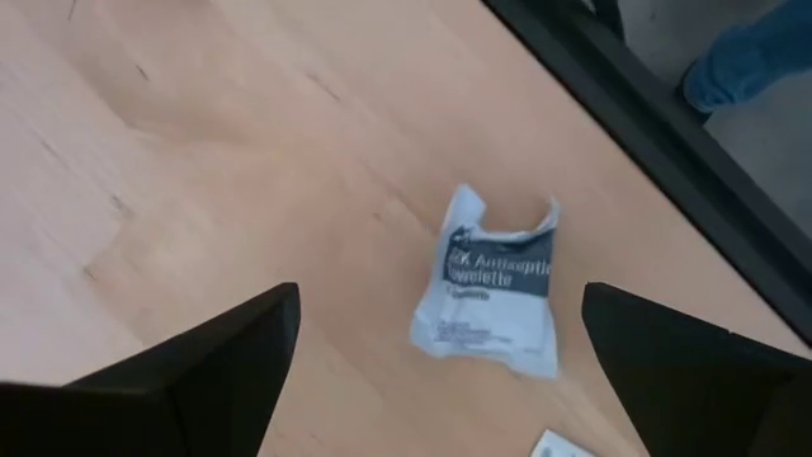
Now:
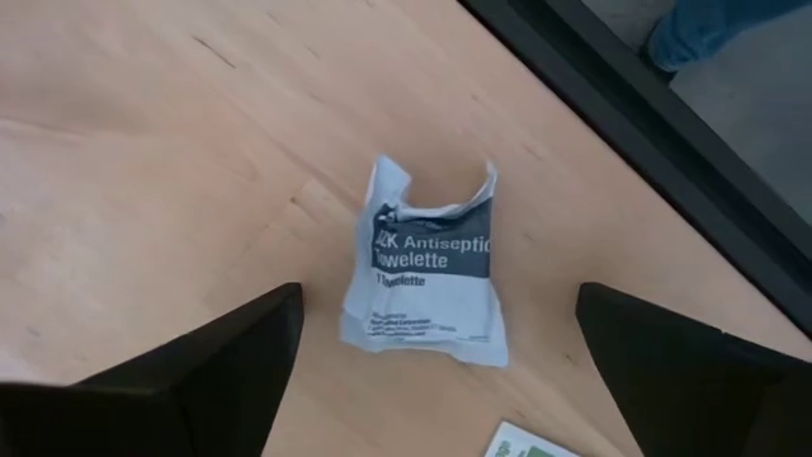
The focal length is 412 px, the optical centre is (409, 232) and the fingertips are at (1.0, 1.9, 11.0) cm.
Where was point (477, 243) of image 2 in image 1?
[540, 266]
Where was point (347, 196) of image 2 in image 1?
[424, 216]
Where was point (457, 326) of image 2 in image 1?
[514, 339]
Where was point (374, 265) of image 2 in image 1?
[446, 279]
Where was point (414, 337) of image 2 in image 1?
[475, 345]
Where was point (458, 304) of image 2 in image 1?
[517, 319]
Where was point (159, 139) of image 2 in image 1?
[266, 155]
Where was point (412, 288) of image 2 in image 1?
[478, 302]
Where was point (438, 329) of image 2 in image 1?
[497, 340]
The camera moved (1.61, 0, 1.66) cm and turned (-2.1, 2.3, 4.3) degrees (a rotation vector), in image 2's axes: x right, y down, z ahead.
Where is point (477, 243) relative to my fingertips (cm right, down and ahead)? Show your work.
Match in image 1: (540, 266)
Lens distortion: small
Corrected for the turn = (540, 266) rotated by (2.1, -2.3, -4.3) degrees = (523, 241)
Shift in x = 523 - 477 = 46 px
Pixels from centre = 523 - 409 = 114 px
Depth = (focal length * move right - pixels from centre * move ahead) / shift = (412 * 1.61 - 114 * 1.66) / 46 = (663.32 - 189.24) / 46 = 474.08 / 46 = 10.3 cm
Right of the camera = (x - centre x) * depth / focal length = (477 - 409) * 10.3 / 412 = 1.7 cm
Down from the camera = (y - centre y) * depth / focal length = (243 - 232) * 10.3 / 412 = 0.3 cm
Offset = (right, down, depth) - fingertips = (1.7, 0.3, 10.3) - (1.0, 1.9, 11.0) = (0.7, -1.6, -0.7) cm
Would the fingertips close on that exact spot? maybe
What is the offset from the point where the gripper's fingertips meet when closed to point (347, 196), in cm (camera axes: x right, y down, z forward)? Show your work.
Match in image 1: (424, 216)
Lens distortion: small
Corrected for the turn = (424, 216) rotated by (2.1, -2.3, -4.3) degrees = (406, 200)
Shift in x = 406 - 347 = 59 px
Pixels from centre = 406 - 409 = -3 px
Depth = (focal length * move right - pixels from centre * move ahead) / shift = (412 * 1.61 - (-3) * 1.66) / 59 = (663.32 - (-4.98)) / 59 = 668.3 / 59 = 11.3 cm
Right of the camera = (x - centre x) * depth / focal length = (347 - 409) * 11.3 / 412 = -1.7 cm
Down from the camera = (y - centre y) * depth / focal length = (196 - 232) * 11.3 / 412 = -1.0 cm
Offset = (right, down, depth) - fingertips = (-1.7, -1.0, 11.3) - (1.0, 1.9, 11.0) = (-2.7, -2.9, 0.3) cm
Would the fingertips close on that exact spot? no
